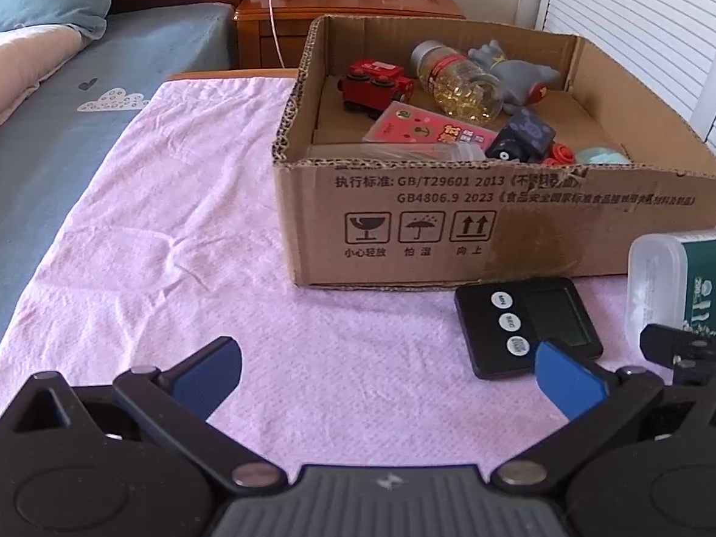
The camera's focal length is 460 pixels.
| width of the red toy car in scene (centimetres) | 5.5 |
| shallower of the red toy car and the box | box |
| further back: the timer or the bottle | bottle |
| deeper object, the nightstand vs the tub | nightstand |
